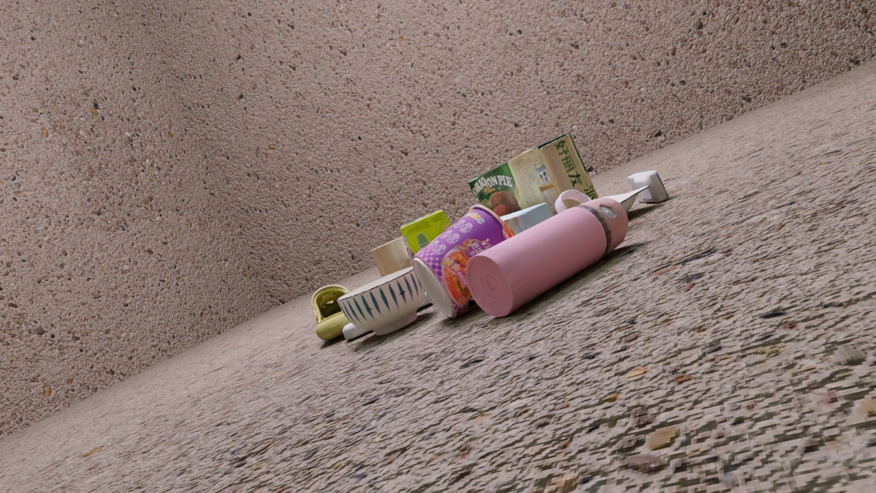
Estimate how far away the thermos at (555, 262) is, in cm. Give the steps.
Edges: (472, 296), (622, 207)
True span across the line of sight ≈ 18.3 cm
Apparent span = √((622 - 472)² + (296 - 207)²) = 174 px
Focal length ≈ 630 px
Depth = focal length × true span / apparent span = 630 × 18.3 / 174 = 66.3 cm
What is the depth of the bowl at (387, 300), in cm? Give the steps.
Edges: (347, 318), (421, 284)
True span across the line of sight ≈ 10.8 cm
Apparent span = √((421 - 347)² + (318 - 284)²) = 81 px
Depth = focal length × true span / apparent span = 630 × 10.8 / 81 = 84.0 cm
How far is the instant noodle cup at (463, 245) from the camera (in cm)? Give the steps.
Edges: (427, 294), (508, 228)
True span across the line of sight ≈ 11.9 cm
Apparent span = √((508 - 427)² + (294 - 228)²) = 104 px
Depth = focal length × true span / apparent span = 630 × 11.9 / 104 = 72.1 cm
